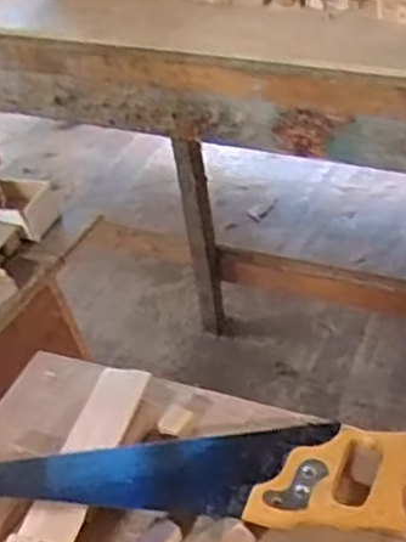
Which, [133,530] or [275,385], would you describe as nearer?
[133,530]

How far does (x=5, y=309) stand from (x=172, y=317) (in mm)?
1066

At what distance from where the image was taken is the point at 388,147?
1324 millimetres

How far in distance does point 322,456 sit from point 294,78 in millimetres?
804

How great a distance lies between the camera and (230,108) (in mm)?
1388

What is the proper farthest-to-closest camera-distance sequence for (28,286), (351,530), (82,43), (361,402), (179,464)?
1. (361,402)
2. (82,43)
3. (28,286)
4. (179,464)
5. (351,530)

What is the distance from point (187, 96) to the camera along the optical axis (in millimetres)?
1400

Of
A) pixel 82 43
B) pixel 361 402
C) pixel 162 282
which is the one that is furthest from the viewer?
pixel 162 282

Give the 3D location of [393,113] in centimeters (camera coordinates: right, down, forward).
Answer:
(32.4, -26.9, 125.6)

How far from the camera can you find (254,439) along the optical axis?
0.701 meters

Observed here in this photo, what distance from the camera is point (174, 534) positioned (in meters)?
0.660

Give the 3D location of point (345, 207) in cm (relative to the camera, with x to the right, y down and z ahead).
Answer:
(41.0, -18.3, 212.8)

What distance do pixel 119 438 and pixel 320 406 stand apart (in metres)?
1.023

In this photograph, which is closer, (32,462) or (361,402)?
(32,462)

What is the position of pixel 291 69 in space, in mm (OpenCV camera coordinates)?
(156, -356, 1320)

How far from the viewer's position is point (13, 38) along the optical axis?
146.5 centimetres

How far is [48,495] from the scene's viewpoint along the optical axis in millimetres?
684

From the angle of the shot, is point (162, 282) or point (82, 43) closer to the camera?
point (82, 43)

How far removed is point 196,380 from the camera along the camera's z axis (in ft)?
5.884

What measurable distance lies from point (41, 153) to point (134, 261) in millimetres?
849

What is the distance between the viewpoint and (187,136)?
1535 millimetres

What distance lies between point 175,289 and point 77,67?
2.259 feet

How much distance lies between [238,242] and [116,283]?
368 mm
